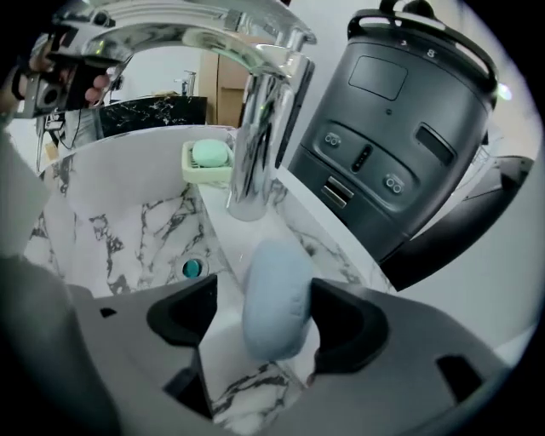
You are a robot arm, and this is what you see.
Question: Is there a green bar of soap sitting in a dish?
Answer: Yes, a green bar of soap is sitting in a pale dish beside the faucet.

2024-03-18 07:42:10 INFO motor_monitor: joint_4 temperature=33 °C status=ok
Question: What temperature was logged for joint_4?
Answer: 33 °C

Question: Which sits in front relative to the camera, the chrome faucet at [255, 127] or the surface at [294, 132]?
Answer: It looks like the chrome faucet at [255, 127] is nearer.

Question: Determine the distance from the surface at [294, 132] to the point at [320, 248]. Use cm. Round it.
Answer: 69 centimeters or so.

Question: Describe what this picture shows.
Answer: A gripper holds a pale, rounded object over a white sink with dark marbled veins, near a shiny metal faucet, a soap dish and a large dark grey device.

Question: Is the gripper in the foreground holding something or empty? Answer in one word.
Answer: Holding

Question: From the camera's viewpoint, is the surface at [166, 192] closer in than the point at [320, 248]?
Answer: No.

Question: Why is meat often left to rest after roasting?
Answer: Resting helps the meat keep more of its juices when it is cut.

